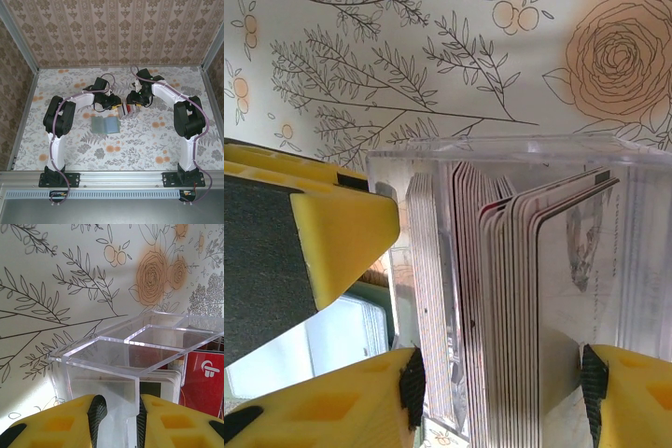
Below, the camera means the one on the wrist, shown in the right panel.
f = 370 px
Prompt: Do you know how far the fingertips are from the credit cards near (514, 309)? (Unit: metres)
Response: It's 0.016 metres.

